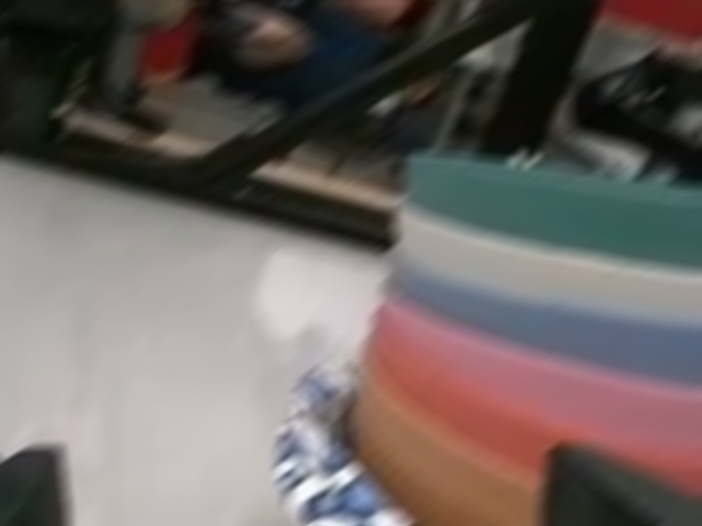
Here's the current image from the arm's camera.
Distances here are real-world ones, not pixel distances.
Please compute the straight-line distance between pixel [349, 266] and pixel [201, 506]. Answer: 396 mm
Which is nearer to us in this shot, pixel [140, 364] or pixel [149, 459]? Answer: pixel [149, 459]
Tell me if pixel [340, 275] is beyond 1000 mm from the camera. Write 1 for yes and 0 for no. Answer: 0
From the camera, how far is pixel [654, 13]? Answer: 4104 mm
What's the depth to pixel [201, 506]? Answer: 414 mm
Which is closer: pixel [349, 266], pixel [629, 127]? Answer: pixel [349, 266]
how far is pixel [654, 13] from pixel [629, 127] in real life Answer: 3296 mm
